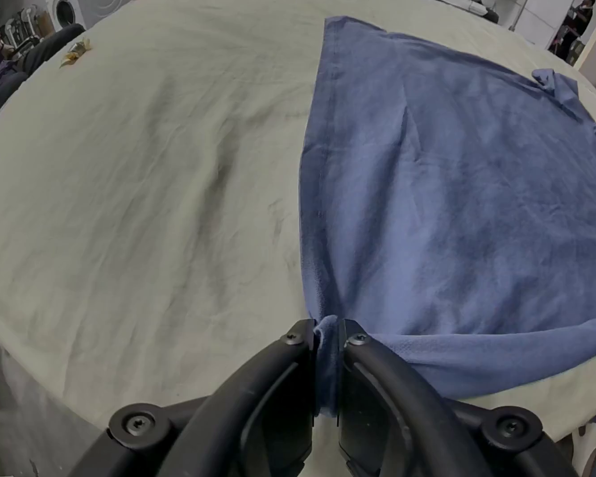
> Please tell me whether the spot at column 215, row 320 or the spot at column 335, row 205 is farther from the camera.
spot at column 335, row 205
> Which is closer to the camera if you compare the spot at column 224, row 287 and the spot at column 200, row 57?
spot at column 224, row 287
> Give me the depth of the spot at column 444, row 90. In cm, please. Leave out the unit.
22.3
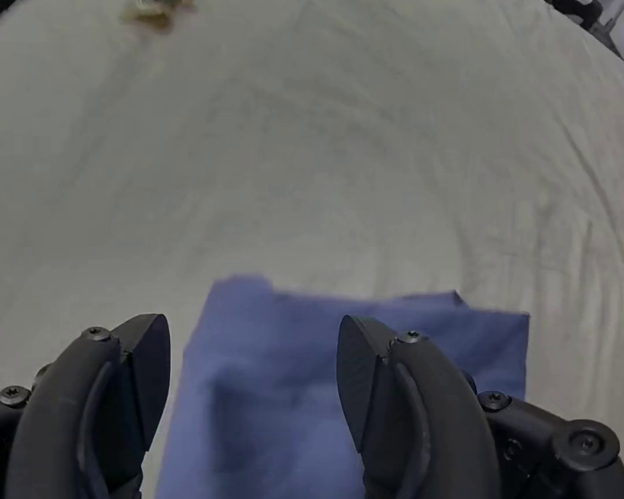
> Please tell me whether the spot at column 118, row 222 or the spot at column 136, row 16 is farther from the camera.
spot at column 136, row 16
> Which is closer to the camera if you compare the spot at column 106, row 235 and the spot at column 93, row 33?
spot at column 106, row 235
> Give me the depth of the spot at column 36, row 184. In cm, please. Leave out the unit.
19.6
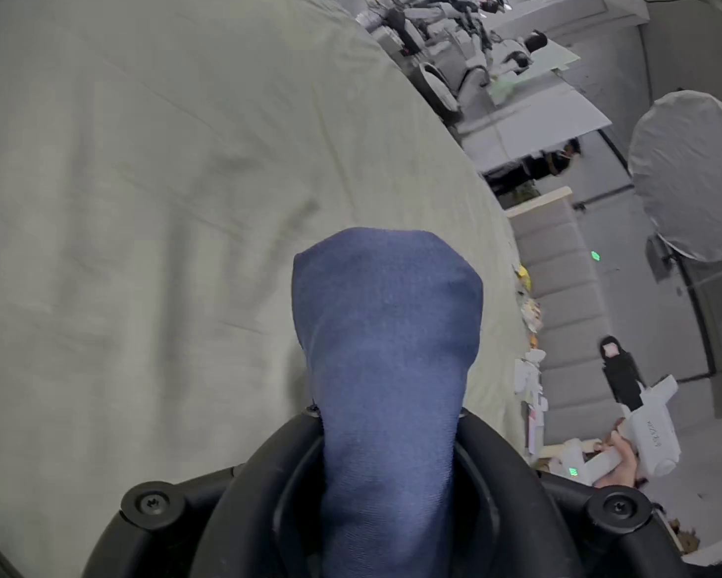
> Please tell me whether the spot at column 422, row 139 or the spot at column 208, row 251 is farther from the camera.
spot at column 422, row 139
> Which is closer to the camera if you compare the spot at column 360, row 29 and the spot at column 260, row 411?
spot at column 260, row 411
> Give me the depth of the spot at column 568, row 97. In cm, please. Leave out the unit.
220.9
